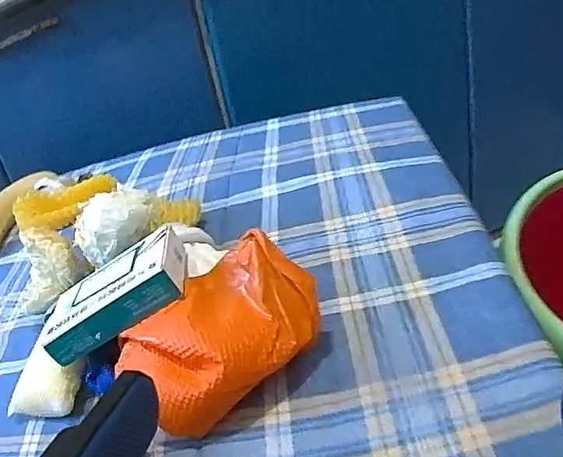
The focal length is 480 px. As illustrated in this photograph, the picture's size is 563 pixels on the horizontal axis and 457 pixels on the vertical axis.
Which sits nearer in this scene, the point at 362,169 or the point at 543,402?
the point at 543,402

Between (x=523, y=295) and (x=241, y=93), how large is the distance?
0.595m

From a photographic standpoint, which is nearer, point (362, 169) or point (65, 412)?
point (65, 412)

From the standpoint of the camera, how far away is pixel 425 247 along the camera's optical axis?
301 mm

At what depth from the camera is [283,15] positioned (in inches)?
27.76

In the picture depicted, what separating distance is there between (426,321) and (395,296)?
28 millimetres

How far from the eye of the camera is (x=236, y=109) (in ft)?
2.504

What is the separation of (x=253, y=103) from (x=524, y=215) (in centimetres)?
53.5

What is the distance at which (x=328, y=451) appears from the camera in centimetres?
20.0

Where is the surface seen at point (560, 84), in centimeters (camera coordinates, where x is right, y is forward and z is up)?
(62.0, 91.7, 33.6)

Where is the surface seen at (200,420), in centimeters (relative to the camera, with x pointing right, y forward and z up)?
(-4.0, 21.1, -8.9)

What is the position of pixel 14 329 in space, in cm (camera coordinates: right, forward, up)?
(-21.8, 33.6, -7.8)

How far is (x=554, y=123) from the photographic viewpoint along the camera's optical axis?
96.8cm

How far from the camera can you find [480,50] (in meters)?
0.825

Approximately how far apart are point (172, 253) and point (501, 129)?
2.918 feet

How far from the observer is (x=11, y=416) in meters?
0.259

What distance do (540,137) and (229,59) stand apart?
28.58 inches

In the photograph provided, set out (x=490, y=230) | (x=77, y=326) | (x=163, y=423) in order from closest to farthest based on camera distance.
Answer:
(x=163, y=423) → (x=77, y=326) → (x=490, y=230)

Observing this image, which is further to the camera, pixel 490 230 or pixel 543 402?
pixel 490 230

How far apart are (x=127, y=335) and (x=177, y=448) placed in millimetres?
62

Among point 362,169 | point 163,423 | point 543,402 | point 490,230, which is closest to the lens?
point 543,402

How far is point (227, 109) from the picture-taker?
0.761 meters

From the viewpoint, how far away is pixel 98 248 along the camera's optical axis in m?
0.303
